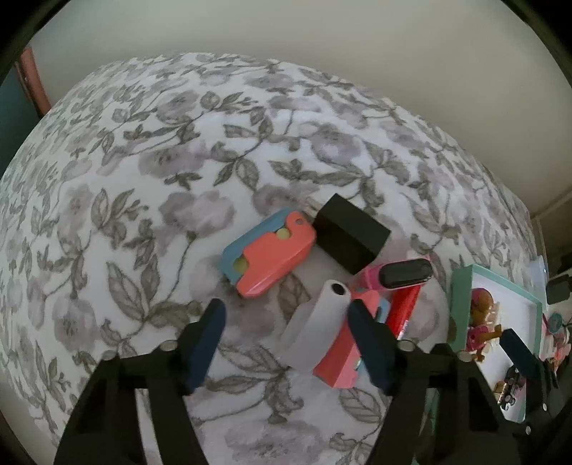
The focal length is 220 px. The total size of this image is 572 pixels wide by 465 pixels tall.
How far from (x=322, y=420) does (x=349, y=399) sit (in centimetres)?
2.7

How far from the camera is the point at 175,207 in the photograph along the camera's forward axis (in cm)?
17.0

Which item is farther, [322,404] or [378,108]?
[378,108]

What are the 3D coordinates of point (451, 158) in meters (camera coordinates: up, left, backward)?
(0.139, -0.264, -0.255)

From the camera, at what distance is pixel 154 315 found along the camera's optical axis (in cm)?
13.8

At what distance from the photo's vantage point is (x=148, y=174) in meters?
0.176

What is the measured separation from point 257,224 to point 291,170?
0.064 metres

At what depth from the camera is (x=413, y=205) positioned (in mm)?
203

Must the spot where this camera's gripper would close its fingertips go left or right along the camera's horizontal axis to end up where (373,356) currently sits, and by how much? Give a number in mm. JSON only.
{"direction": "right", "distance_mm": 37}

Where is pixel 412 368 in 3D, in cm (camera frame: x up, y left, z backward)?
(-4.4, -4.6, -6.0)

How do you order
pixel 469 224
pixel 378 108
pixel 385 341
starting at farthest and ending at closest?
pixel 378 108
pixel 469 224
pixel 385 341

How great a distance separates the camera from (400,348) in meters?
0.072

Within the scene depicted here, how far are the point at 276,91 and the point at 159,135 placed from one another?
6.43 inches

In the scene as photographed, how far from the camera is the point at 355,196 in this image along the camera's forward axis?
196 millimetres

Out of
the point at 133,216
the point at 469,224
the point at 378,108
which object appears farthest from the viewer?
the point at 378,108

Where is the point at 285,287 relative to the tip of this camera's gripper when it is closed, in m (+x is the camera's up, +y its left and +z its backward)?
(0.005, 0.000, -0.030)

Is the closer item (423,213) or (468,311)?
(468,311)

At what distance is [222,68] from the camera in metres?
0.262

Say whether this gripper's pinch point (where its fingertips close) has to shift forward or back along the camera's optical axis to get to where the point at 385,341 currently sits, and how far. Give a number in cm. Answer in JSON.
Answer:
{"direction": "back", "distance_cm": 5.2}

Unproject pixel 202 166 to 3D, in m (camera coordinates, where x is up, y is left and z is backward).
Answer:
(0.075, 0.078, -0.187)

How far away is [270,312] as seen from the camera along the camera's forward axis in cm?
15.3

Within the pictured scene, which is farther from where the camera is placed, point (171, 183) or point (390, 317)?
point (171, 183)

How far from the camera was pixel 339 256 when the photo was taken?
0.535ft

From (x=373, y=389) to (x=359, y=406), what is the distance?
0.018 meters

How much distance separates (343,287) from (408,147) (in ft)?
0.759

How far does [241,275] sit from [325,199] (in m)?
0.102

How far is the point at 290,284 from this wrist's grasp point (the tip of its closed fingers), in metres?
0.032
